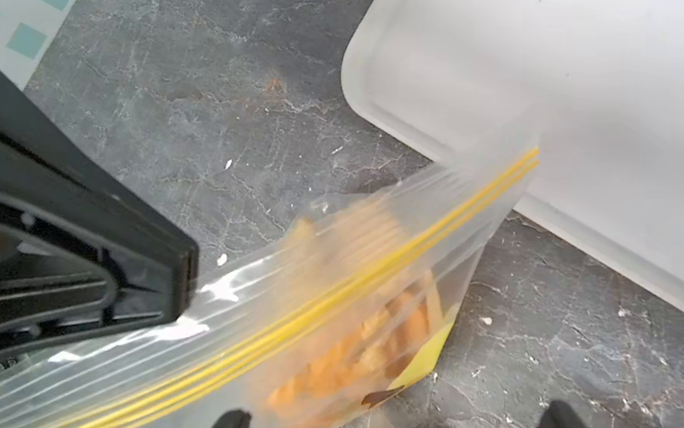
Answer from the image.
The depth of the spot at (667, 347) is twenty centimetres.
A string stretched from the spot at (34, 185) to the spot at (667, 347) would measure twenty-two centimetres.
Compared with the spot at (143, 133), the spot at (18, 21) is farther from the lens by sixteen centimetres.
